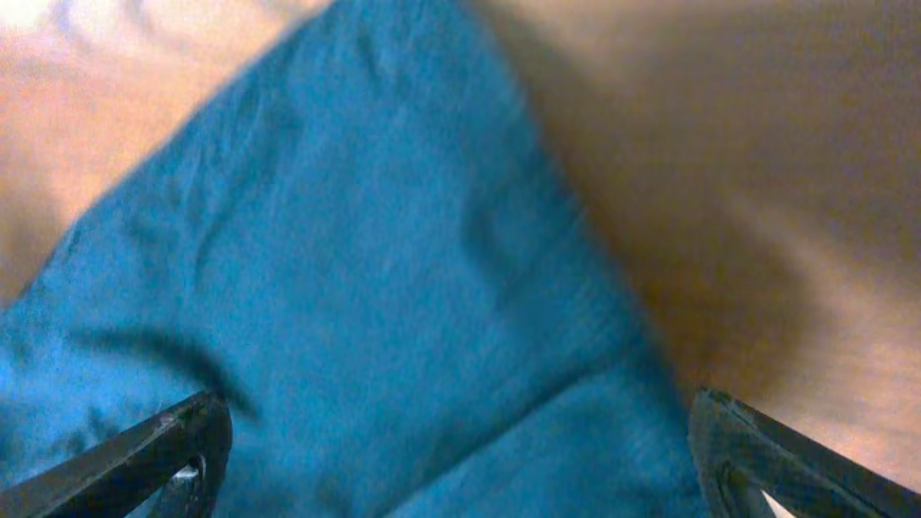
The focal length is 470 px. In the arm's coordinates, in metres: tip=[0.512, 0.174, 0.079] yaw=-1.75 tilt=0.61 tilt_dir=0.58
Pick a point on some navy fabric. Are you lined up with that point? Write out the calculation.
Navy fabric: pixel (337, 266)
Going straight down, the gripper lands at: (555, 353)
Error right in the picture ≈ -0.098 m
Error up in the picture ≈ 0.030 m
Picture right, in the arm's axes = (cos(yaw), sin(yaw)) = (cos(-1.75), sin(-1.75)) = (-0.178, -0.984)
Picture up, in the arm's axes = (-sin(yaw), cos(yaw)) = (0.984, -0.178)
Move = error right × picture right + error up × picture up = -0.098 × (-0.178, -0.984) + 0.030 × (0.984, -0.178) = (0.047, 0.091) m
New position = tip + move = (0.512, 0.174) + (0.047, 0.091) = (0.559, 0.265) m
Length of the move = √(0.047² + 0.091²) = 0.102 m
Lined up (within 0.02 m)? 0.102 ≥ 0.02, so no
